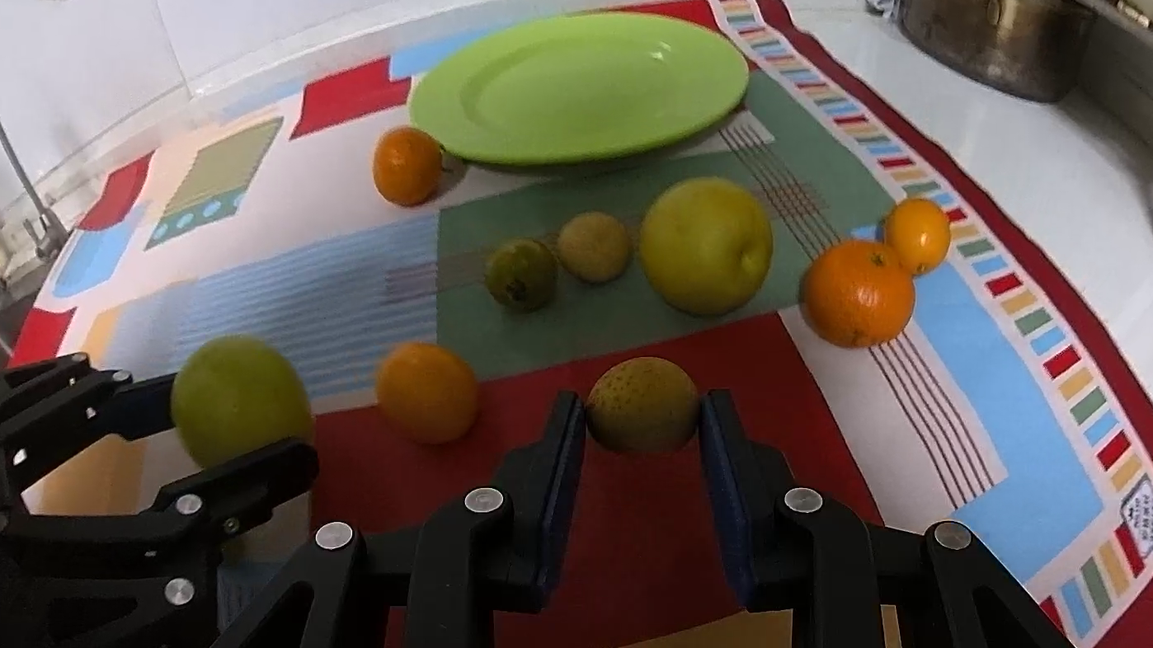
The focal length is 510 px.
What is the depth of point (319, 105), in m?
0.348
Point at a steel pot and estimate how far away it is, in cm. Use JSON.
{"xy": [985, 21], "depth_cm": 31.7}
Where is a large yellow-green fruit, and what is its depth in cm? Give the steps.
Pixel: (705, 237)
Edges: (705, 177), (705, 315)
Size in pixels = 315 - 177 = 138 px
Physical size ≈ 4.9 cm
Distance from the camera = focal length × physical size / size in pixels = 510 × 4.9 / 138 = 18.1 cm
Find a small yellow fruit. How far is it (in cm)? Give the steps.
Pixel: (641, 405)
Edges: (585, 404), (698, 404)
Size in pixels = 698 - 585 = 113 px
Physical size ≈ 2.6 cm
Distance from the camera = focal length × physical size / size in pixels = 510 × 2.6 / 113 = 11.7 cm
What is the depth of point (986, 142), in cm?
29.0
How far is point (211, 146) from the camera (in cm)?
33.1
